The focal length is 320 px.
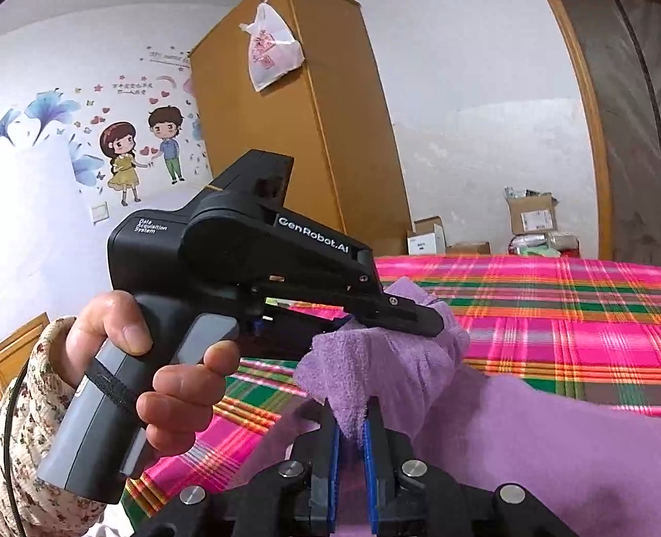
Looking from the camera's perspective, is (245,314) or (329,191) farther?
(329,191)

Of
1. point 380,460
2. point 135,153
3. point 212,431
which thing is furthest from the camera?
point 135,153

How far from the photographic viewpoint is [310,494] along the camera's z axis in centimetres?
6.6

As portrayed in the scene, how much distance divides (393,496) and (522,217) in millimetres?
1359

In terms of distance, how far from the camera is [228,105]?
4.543ft

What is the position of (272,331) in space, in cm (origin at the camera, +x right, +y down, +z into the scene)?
(-3.6, 3.9, 19.4)

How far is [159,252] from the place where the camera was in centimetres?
12.3

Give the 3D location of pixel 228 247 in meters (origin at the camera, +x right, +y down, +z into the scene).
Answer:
(-0.043, -0.010, 0.131)

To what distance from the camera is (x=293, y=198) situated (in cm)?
131.8

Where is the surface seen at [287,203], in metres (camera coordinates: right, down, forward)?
(-0.185, -0.282, 1.353)

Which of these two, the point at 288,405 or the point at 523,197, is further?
the point at 523,197

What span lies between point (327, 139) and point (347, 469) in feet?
3.936

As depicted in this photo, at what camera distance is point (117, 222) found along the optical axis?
129.8 cm

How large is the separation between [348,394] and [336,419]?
0.038 feet

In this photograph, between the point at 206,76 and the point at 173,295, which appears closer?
the point at 173,295

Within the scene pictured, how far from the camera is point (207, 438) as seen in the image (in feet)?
0.954

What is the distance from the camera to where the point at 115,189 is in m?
1.279

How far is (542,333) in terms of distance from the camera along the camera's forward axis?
0.323 metres

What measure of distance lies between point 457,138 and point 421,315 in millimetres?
1434

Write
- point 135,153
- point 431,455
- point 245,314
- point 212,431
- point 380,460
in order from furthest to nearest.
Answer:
1. point 135,153
2. point 212,431
3. point 431,455
4. point 245,314
5. point 380,460

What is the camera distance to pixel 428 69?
4.256 feet

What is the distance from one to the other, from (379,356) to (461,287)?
17.12 inches

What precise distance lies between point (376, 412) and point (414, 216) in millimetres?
1619
